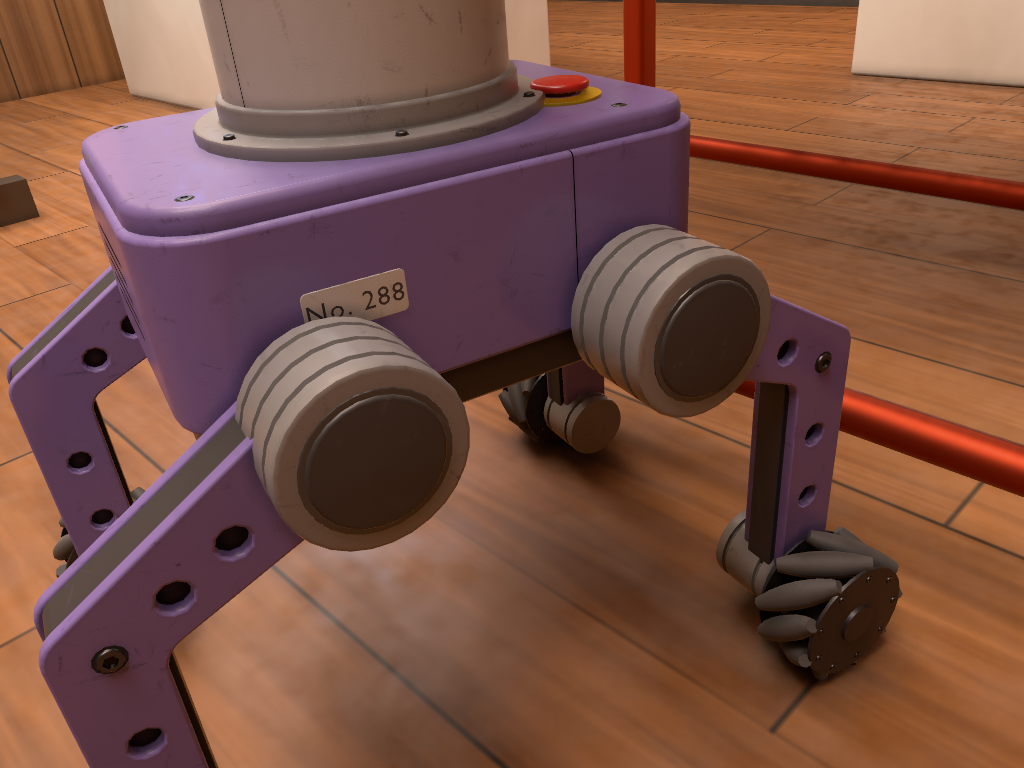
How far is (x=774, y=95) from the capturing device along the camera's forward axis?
220.9 centimetres

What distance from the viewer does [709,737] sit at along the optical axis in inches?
22.56

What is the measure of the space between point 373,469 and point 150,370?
0.870m

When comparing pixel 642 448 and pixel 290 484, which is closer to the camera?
pixel 290 484

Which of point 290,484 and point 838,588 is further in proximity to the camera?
point 838,588

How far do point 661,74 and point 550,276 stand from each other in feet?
7.644

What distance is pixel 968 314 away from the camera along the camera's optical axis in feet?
3.516

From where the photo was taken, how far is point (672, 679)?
617 mm

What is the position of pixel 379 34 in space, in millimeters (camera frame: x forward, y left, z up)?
(395, 62, 162)

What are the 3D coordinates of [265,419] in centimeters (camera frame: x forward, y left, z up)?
(34.6, 10.0, -1.4)

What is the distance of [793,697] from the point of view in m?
0.596

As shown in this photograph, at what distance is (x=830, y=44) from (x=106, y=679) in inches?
117.17

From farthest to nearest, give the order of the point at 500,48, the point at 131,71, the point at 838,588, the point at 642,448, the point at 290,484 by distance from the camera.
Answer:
the point at 131,71
the point at 642,448
the point at 838,588
the point at 500,48
the point at 290,484

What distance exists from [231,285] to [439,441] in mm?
113

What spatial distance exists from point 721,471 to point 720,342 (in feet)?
1.391

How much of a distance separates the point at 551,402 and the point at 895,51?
6.291 feet

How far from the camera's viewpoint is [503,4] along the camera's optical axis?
45.0 centimetres

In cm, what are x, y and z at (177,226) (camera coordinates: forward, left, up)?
(35.8, 14.1, 6.6)

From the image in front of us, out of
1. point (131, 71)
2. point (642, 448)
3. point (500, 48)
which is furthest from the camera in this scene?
point (131, 71)

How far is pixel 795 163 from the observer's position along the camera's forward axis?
1269 mm

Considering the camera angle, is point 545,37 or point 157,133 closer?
point 157,133

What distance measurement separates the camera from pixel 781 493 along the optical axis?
581 millimetres

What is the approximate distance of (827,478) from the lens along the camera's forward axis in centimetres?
59.3
